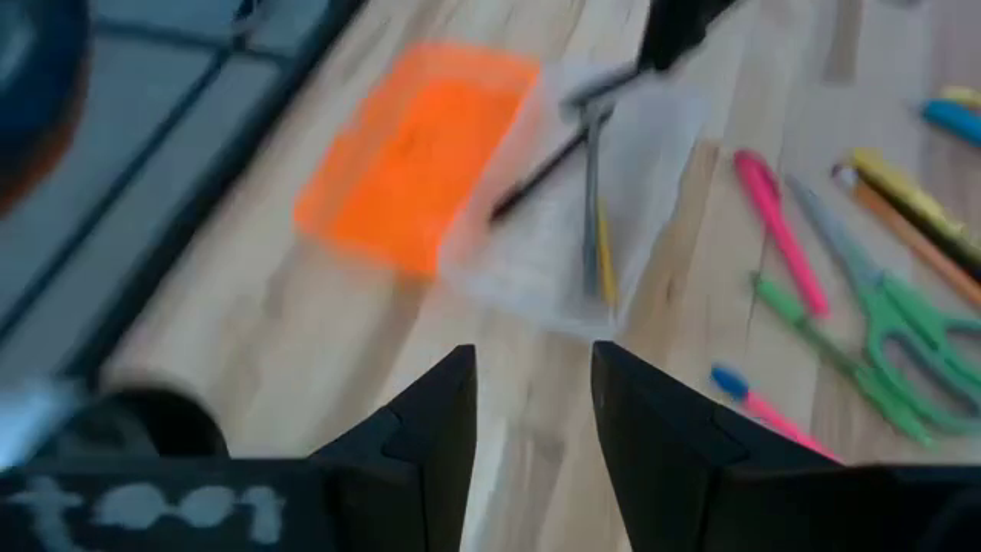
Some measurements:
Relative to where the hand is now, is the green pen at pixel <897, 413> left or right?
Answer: right
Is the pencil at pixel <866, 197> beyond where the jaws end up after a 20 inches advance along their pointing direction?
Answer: no
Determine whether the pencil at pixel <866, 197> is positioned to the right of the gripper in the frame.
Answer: yes
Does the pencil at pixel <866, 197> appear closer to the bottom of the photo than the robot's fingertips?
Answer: no
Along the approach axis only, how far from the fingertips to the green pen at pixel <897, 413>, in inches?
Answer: 5.7 inches
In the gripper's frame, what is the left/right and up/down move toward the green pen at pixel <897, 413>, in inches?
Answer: right 8.7 inches; down 4.4 inches
